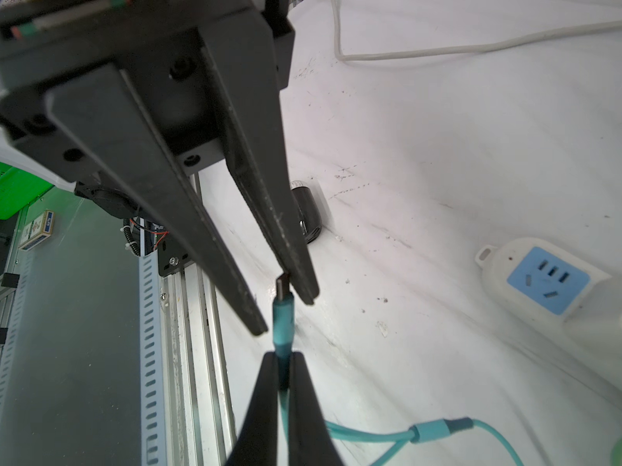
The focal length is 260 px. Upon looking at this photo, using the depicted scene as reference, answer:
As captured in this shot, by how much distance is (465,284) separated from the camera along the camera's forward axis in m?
0.247

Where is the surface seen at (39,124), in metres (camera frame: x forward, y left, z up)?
(0.059, 0.070, 0.026)

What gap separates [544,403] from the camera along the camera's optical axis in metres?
0.210

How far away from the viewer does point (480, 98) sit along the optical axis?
292mm

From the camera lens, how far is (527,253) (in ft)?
0.706

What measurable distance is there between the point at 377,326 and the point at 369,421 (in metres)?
0.074

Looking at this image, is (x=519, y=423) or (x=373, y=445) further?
(x=373, y=445)

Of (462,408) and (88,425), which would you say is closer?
(462,408)

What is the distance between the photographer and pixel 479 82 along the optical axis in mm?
298

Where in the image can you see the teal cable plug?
(283, 323)

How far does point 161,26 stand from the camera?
61mm

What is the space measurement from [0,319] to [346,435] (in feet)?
2.449

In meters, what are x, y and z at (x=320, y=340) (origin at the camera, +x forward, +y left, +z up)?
(0.272, -0.008, -0.101)

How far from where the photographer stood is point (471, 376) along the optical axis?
0.744 feet

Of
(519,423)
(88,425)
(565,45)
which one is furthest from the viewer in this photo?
(88,425)

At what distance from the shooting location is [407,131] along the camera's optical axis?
0.309 meters

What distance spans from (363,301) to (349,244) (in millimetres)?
58

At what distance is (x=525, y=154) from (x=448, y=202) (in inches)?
2.95
